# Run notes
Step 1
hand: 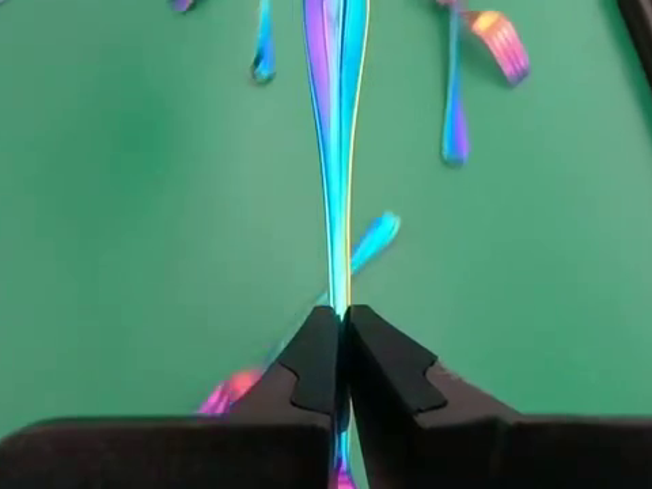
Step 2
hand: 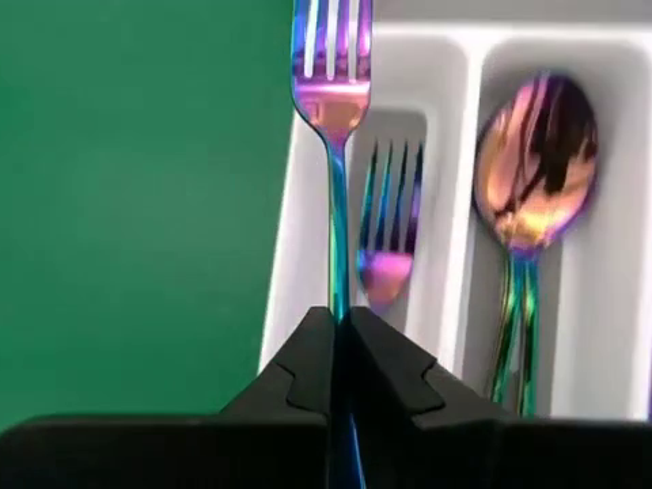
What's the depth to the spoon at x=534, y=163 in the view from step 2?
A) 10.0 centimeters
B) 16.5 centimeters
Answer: B
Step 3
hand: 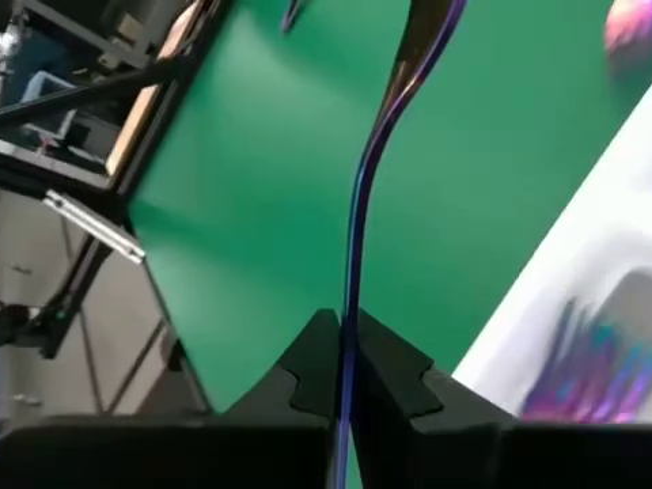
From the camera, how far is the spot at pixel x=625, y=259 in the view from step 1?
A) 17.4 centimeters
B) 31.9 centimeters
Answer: B
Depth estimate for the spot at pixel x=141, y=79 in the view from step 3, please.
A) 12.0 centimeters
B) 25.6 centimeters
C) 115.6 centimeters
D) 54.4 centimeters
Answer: D
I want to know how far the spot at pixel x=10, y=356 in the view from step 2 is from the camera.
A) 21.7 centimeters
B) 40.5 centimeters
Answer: A
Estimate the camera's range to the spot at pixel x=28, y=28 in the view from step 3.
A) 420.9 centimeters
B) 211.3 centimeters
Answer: B
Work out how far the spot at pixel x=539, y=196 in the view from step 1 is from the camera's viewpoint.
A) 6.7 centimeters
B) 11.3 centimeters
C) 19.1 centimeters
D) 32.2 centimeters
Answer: D
